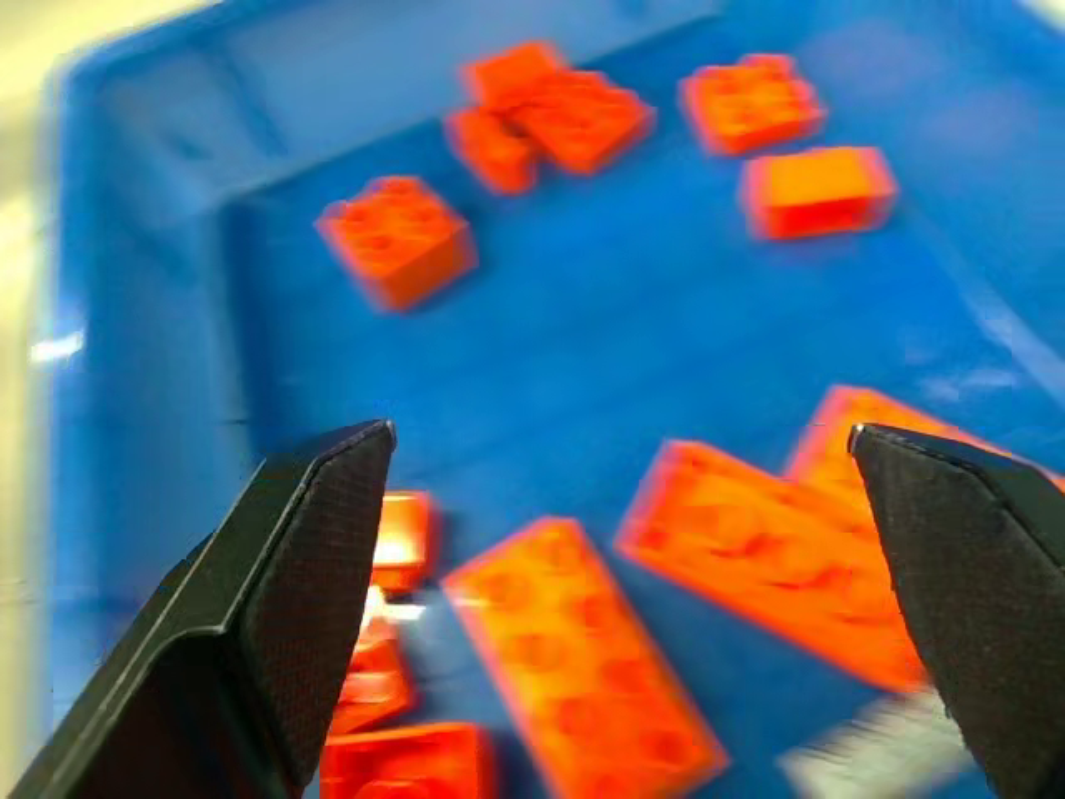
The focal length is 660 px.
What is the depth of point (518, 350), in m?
0.195
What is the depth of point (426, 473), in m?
0.180
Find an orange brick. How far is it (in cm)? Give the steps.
Position in the image: (401, 240)
Edges: (367, 188), (435, 290)
Span in the image = sqrt((435 - 367)^2 + (290 - 188)^2) = 123 px
Real span: about 3.9 cm
Depth = focal length * real span / span in the image = 660 * 3.9 / 123 = 20.9 cm
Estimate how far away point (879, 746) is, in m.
0.129
